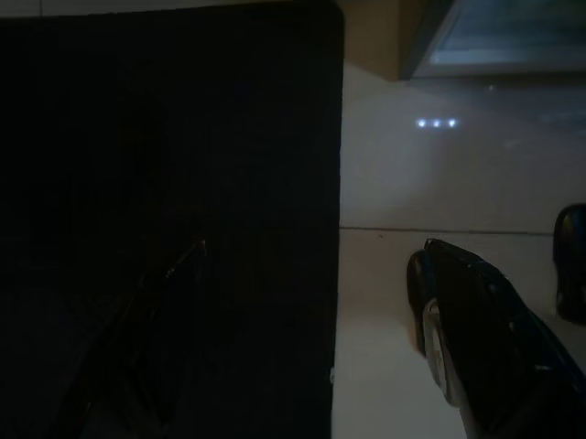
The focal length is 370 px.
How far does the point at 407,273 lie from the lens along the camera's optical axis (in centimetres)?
63.1

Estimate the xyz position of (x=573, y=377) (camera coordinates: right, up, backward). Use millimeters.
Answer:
(48, -26, -62)

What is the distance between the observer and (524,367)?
65mm

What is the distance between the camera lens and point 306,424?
67.2 cm

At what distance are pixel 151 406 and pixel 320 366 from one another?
24.93 inches

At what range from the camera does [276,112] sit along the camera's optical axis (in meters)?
0.650

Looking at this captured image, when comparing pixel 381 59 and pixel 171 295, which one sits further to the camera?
pixel 381 59

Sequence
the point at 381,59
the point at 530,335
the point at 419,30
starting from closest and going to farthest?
the point at 530,335, the point at 419,30, the point at 381,59

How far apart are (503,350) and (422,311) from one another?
56.4 cm

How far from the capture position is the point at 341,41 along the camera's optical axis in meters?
0.626

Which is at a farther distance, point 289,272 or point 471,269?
point 289,272

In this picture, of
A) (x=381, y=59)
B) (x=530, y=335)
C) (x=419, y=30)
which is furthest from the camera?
(x=381, y=59)

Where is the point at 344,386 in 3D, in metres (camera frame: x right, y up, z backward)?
(0.093, -0.298, -0.657)

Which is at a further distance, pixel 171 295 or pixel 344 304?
pixel 344 304

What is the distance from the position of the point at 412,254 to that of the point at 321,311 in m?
0.189

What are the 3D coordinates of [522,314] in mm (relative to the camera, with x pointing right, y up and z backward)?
(45, -18, -71)

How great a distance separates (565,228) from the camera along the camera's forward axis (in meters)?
0.589

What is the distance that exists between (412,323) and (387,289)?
0.073 metres

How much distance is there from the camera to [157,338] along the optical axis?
0.246 feet

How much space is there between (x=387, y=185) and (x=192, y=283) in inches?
22.61

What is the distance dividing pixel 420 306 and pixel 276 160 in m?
0.355

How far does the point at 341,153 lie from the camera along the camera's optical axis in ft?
2.097

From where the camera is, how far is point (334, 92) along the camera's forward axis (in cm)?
63.4
